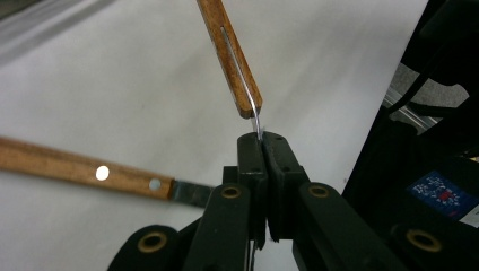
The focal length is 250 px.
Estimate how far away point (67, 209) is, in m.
0.13
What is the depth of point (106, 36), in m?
0.17
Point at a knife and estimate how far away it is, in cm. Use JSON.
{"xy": [27, 158], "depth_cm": 12.1}
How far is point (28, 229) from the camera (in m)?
0.12
